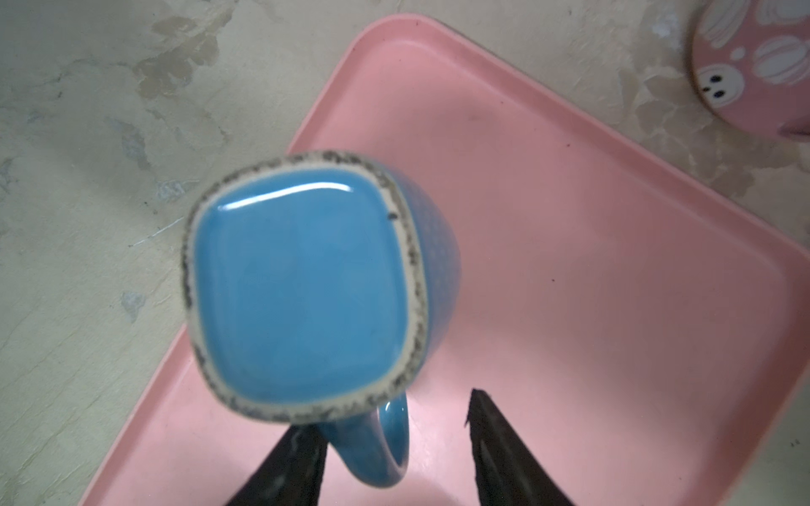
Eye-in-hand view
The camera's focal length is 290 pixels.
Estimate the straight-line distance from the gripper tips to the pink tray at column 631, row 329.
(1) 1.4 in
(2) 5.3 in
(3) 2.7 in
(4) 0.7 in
(2) 5.3 in
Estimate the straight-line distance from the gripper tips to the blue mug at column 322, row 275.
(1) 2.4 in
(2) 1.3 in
(1) 2.4 in
